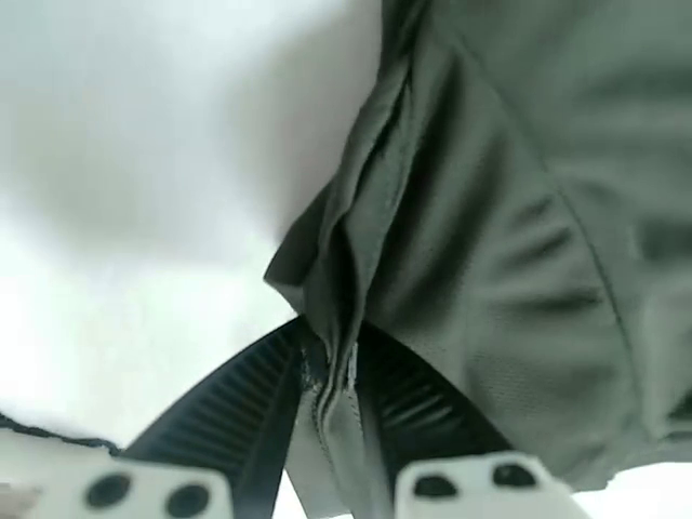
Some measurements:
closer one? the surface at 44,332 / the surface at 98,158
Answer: the surface at 98,158
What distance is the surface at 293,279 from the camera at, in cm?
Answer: 13.1 centimetres
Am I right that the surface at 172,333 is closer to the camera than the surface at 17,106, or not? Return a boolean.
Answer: false
